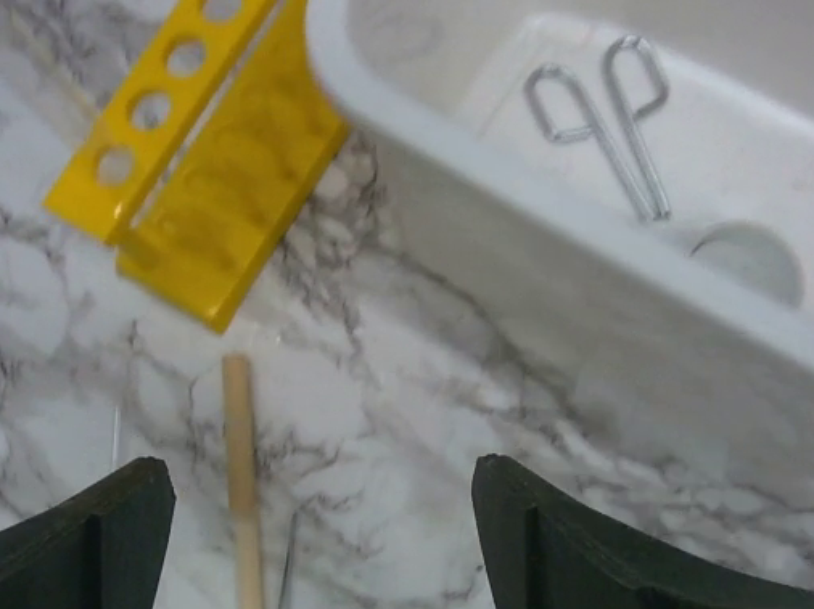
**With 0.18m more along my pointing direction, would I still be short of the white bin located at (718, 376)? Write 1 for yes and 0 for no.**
0

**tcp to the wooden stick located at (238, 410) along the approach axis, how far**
0.136m

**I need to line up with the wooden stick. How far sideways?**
left by 0.054m

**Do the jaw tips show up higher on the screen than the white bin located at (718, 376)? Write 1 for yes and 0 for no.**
0

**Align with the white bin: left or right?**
right

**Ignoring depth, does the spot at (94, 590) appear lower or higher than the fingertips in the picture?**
lower

